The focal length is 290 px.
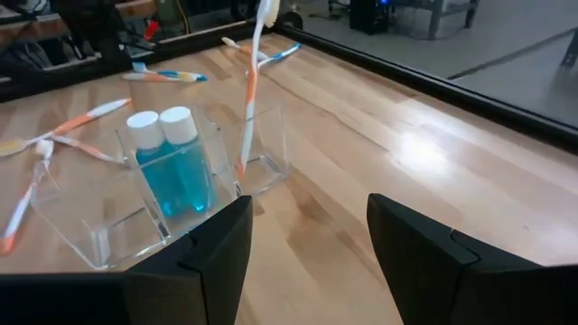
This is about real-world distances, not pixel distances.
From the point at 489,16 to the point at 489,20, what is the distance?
162 millimetres

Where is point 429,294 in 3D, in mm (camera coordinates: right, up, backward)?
(36, -34, -73)

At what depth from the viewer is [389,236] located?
0.093 m

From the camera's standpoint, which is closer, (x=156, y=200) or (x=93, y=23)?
(x=156, y=200)

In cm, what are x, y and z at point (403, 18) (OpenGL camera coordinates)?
(132.0, 161.8, -331.8)

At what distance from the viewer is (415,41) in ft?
9.997

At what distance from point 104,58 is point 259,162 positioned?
0.490 m

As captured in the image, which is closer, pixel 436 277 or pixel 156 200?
pixel 436 277

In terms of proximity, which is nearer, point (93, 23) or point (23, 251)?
point (23, 251)

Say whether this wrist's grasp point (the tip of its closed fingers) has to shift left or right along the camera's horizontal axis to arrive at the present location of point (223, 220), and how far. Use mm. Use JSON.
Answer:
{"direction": "left", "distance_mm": 29}

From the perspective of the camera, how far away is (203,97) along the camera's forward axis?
46.3 centimetres

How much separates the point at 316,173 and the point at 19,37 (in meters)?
1.668

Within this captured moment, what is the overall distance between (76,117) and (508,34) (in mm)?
3704

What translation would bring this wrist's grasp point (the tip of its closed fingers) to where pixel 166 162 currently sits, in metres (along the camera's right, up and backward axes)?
(-0.100, 0.017, -0.108)

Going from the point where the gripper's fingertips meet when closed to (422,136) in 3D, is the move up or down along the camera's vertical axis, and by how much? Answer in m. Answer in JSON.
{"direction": "up", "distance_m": 0.044}

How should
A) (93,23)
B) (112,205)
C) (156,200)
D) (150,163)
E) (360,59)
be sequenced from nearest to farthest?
(150,163) → (156,200) → (112,205) → (360,59) → (93,23)

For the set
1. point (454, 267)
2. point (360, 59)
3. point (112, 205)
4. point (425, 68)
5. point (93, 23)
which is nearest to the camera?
point (454, 267)

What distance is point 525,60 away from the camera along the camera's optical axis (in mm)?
2415

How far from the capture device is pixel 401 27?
10.936 ft

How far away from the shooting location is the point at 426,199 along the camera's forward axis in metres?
0.248

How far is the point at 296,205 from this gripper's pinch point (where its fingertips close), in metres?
0.152

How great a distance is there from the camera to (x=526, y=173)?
259 mm

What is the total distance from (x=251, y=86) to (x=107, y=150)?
0.222 meters

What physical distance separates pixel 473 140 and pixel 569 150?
7.8 centimetres

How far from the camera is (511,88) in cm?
207.8

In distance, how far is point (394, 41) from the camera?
3121 millimetres

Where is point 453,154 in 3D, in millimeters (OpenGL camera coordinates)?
(165, 6, -289)
